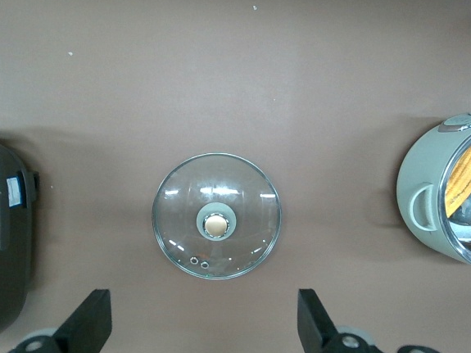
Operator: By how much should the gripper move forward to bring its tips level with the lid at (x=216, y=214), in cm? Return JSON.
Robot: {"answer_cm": 38.0}
